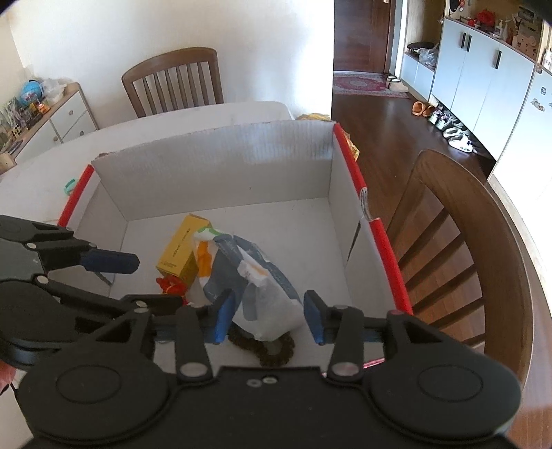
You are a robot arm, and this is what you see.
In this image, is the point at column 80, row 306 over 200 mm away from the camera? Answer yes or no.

no

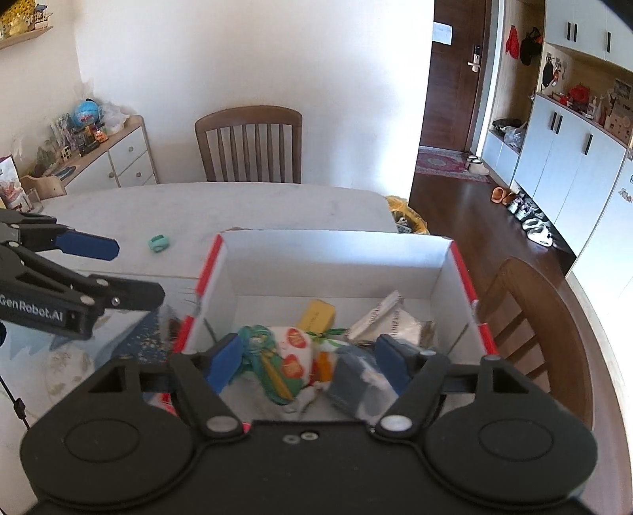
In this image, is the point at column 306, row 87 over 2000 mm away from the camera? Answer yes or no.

no

